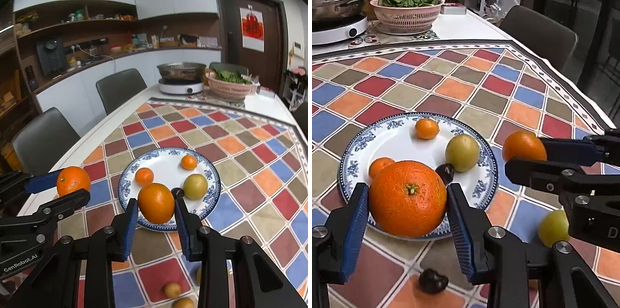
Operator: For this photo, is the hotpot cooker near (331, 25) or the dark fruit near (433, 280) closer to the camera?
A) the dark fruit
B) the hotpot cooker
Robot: A)
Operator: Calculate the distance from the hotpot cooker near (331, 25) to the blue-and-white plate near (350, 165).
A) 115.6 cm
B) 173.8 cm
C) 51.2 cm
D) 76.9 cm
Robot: C)
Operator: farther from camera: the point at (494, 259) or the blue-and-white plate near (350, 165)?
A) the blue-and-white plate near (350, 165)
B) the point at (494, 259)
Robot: A)
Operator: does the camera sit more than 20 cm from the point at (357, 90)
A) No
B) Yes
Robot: B)
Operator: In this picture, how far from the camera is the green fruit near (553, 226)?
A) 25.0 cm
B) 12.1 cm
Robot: A)
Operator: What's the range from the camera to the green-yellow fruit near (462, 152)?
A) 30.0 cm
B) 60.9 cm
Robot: A)
